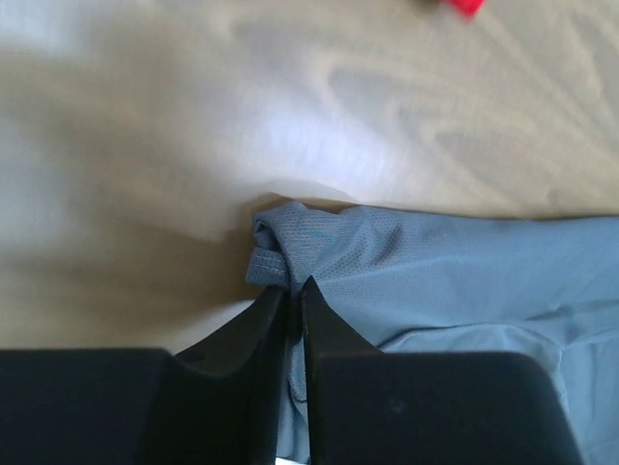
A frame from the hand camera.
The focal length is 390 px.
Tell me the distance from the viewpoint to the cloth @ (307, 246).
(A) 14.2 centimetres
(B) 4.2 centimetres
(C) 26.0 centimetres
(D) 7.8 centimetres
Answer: (A)
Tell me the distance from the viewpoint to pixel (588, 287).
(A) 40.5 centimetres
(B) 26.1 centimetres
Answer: (B)
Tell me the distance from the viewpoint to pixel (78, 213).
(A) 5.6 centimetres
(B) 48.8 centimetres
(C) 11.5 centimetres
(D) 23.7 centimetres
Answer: (C)
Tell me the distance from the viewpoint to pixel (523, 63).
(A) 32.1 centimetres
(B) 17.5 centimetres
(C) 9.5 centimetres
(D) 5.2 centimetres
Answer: (B)
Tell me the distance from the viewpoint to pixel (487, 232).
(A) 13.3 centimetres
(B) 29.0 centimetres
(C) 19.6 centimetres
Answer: (C)
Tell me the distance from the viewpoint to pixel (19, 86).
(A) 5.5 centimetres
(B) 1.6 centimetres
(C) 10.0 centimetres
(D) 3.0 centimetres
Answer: (C)
